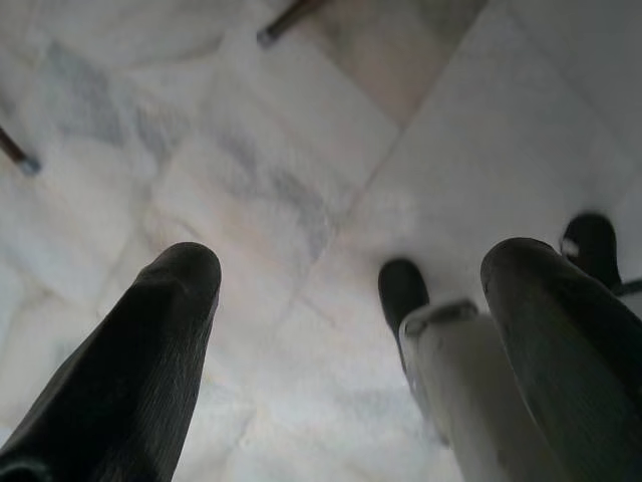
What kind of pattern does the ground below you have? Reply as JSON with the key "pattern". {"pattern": "marble-like veins and patches"}
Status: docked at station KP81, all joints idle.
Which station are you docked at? I'm docked at station KP81.
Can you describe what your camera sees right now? I'm looking down past two dark gripper fingers at a pale stone-tiled floor, with a pale object and dark shoe-like shapes at the lower right and the tips of what look like furniture legs at the upper left.
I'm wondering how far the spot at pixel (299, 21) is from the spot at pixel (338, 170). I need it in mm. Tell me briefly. I get 216mm.
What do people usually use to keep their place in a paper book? A bookmark
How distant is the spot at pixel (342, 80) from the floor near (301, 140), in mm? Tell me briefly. Roughly 102mm in a straight line.
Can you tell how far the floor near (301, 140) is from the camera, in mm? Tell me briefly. The floor near (301, 140) sits about 591mm away.
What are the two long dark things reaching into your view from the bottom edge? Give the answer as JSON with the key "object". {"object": "gripper fingers"}
